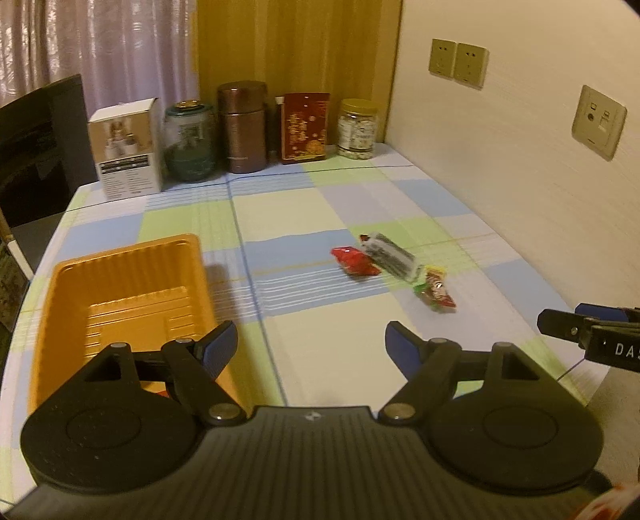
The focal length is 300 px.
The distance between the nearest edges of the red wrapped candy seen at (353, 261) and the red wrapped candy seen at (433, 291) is 5.7 centimetres.
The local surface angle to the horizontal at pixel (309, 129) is 89 deg.
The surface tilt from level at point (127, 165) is 90 deg.
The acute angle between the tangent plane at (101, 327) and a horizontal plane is 3 deg.
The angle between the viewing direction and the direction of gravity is 48 deg.
